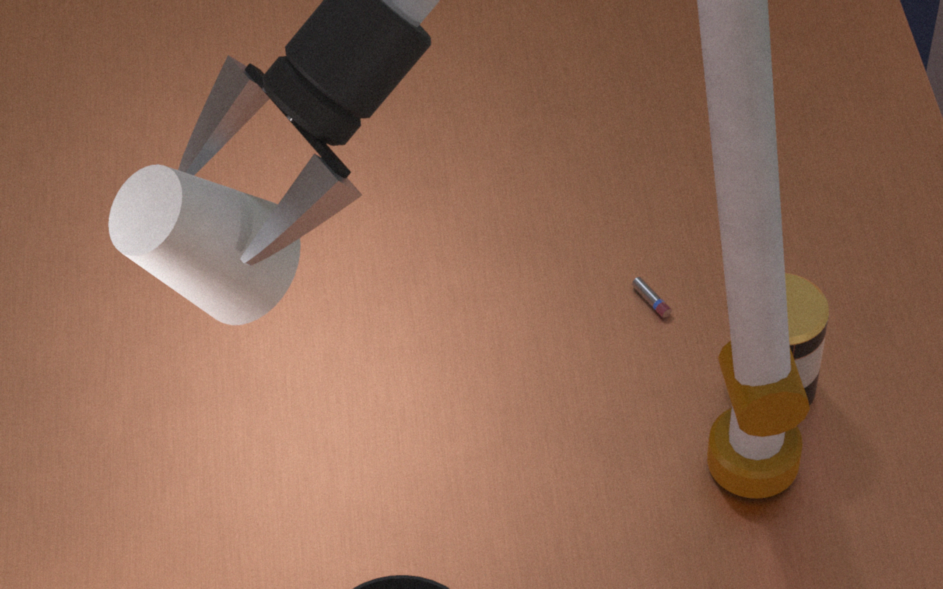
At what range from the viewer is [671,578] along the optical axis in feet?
5.282

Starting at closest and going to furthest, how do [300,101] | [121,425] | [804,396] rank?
[300,101]
[804,396]
[121,425]

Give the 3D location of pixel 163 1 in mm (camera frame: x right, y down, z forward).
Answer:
(-304, -290, 2049)

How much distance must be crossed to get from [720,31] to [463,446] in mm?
536

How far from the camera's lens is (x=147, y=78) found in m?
1.980

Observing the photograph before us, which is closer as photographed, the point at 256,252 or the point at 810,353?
the point at 256,252

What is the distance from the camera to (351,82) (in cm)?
129.8

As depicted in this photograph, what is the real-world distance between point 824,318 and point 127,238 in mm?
592

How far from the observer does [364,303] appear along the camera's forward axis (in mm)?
1795

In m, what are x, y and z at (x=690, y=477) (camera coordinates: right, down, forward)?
(0.177, 0.147, 1.670)

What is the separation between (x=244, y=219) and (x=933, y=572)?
0.630m

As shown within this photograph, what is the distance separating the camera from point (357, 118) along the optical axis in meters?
1.327

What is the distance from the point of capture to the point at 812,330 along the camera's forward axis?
162.3 cm

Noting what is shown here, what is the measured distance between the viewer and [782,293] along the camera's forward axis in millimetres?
1491

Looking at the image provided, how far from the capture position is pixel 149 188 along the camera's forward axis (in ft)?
4.321

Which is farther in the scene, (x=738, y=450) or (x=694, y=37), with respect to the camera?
(x=694, y=37)

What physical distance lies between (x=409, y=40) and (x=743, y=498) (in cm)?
54.5

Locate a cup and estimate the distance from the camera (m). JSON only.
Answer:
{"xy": [201, 242], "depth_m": 1.310}
